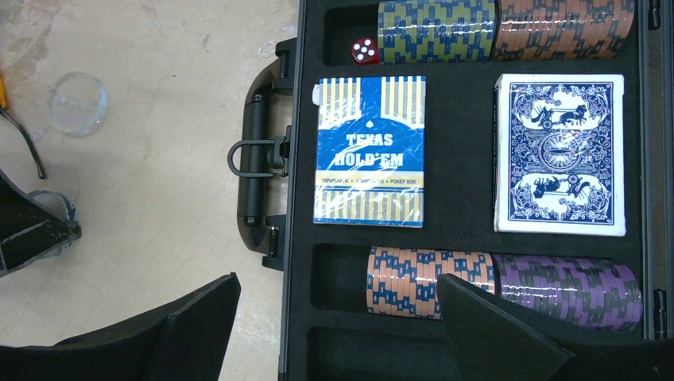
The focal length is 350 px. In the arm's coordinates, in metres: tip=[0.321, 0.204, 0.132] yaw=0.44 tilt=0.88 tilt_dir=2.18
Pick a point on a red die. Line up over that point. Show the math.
Red die: at (363, 48)
Where the gripper would land: (362, 265)
Error right in the picture ≈ 0.004 m
Error up in the picture ≈ 0.142 m
Picture right, in the arm's axes = (cos(yaw), sin(yaw)) = (cos(0.44), sin(0.44)) = (0.905, 0.426)
Picture up, in the arm's axes = (-sin(yaw), cos(yaw)) = (-0.426, 0.905)
Move = error right × picture right + error up × picture up = 0.004 × (0.905, 0.426) + 0.142 × (-0.426, 0.905) = (-0.057, 0.130) m
New position = tip + move = (0.321, 0.204) + (-0.057, 0.130) = (0.264, 0.334) m
Distance to move = √((-0.057)² + 0.130²) = 0.142 m
Lined up to begin with (within 0.02 m)? 0.142 ≥ 0.02, so no
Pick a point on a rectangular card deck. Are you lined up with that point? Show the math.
Rectangular card deck: at (558, 110)
Where the gripper would land: (362, 265)
Error right in the picture ≈ 0.115 m
Error up in the picture ≈ 0.087 m
Picture right, in the arm's axes = (cos(yaw), sin(yaw)) = (cos(0.44), sin(0.44)) = (0.905, 0.426)
Picture up, in the arm's axes = (-sin(yaw), cos(yaw)) = (-0.426, 0.905)
Move = error right × picture right + error up × picture up = 0.115 × (0.905, 0.426) + 0.087 × (-0.426, 0.905) = (0.067, 0.128) m
New position = tip + move = (0.321, 0.204) + (0.067, 0.128) = (0.388, 0.332) m
Distance to move = √(0.067² + 0.128²) = 0.144 m
Lined up (within 0.02 m)? 0.144 ≥ 0.02, so no
